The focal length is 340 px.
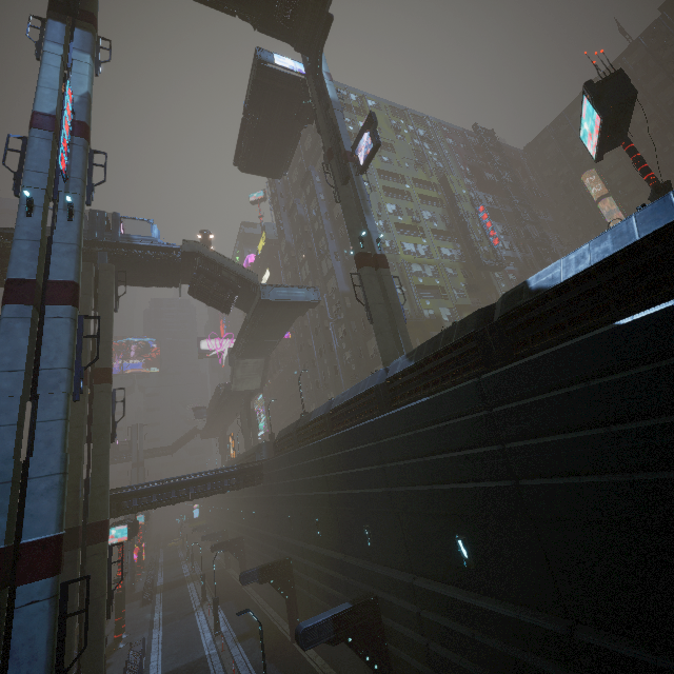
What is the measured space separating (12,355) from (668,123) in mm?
78455

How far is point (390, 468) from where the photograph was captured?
1348cm

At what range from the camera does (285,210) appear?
183 ft

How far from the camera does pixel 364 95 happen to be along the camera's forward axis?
50.2 metres

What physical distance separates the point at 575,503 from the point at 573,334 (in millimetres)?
3763

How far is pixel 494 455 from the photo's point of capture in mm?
9219

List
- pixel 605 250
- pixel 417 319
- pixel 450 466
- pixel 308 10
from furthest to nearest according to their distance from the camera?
pixel 417 319 > pixel 308 10 > pixel 450 466 > pixel 605 250

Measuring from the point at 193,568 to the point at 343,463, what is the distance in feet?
150

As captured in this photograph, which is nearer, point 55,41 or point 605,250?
point 605,250

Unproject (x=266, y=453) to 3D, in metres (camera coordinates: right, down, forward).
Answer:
(-7.35, 12.22, 35.38)

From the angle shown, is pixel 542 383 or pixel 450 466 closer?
pixel 542 383

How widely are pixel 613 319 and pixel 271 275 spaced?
59.9 metres

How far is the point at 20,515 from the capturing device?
10.5m

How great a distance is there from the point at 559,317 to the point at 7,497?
16.3 meters

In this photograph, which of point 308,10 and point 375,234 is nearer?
point 375,234

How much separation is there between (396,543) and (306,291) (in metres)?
24.0

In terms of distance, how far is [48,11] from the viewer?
1828cm

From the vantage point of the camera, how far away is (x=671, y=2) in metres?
48.3

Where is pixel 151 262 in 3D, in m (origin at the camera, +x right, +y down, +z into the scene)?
(-15.69, -6.27, 28.44)

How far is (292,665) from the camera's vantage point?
791 inches

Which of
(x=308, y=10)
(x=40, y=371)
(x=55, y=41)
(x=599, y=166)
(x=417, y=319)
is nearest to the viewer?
(x=40, y=371)

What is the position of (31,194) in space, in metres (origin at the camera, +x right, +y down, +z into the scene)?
(-12.76, -5.95, 14.05)

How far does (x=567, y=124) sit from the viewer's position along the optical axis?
197ft
